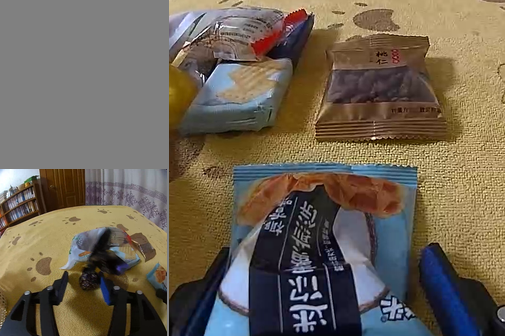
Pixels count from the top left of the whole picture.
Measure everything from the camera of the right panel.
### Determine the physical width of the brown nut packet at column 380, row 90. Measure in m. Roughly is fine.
0.06

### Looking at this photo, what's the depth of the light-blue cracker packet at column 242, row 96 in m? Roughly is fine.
0.17

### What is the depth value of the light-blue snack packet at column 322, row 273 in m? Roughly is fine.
0.08

